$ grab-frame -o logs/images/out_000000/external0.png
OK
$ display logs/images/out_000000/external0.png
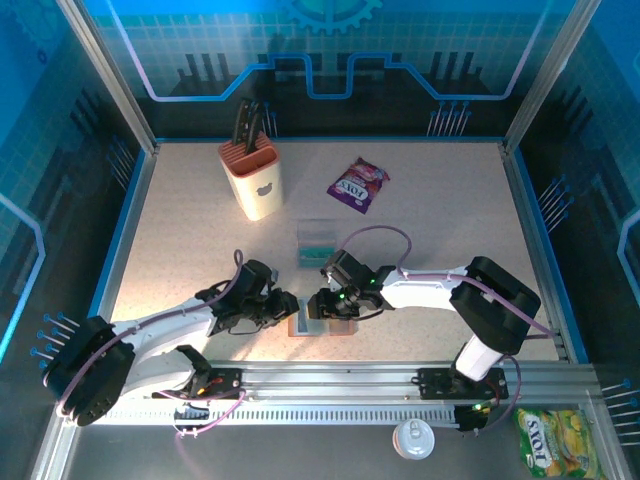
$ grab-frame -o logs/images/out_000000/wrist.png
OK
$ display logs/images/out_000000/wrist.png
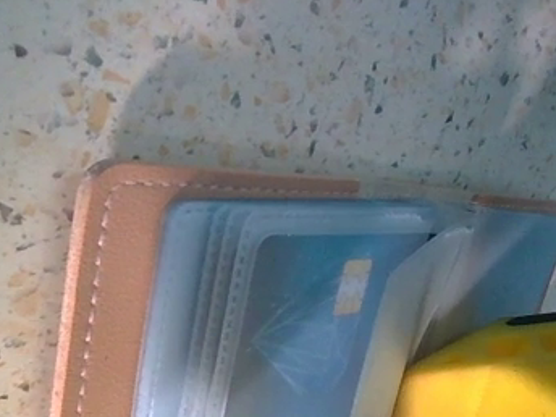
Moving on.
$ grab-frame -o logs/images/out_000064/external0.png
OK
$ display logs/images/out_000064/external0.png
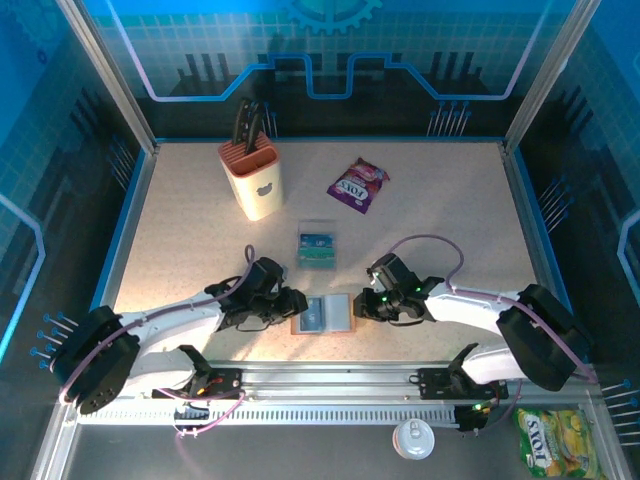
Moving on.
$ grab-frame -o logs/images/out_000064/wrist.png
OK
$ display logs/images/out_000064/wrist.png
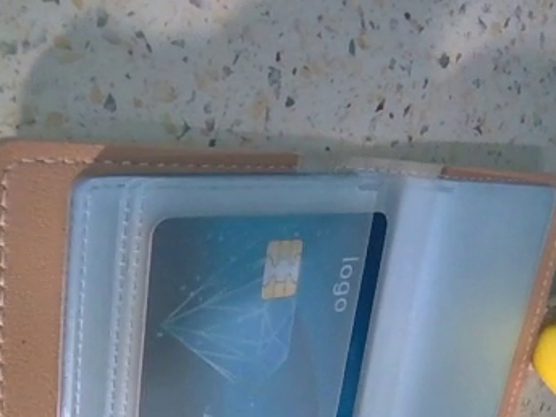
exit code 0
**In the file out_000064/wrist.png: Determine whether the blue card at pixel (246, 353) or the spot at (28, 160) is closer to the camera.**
The spot at (28, 160).

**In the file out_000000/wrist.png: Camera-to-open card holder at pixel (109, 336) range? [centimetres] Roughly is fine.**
9 centimetres.

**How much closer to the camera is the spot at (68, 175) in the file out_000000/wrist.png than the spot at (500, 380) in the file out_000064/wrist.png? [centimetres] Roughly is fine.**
9 centimetres.

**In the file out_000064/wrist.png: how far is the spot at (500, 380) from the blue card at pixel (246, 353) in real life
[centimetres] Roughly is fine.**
10 centimetres.

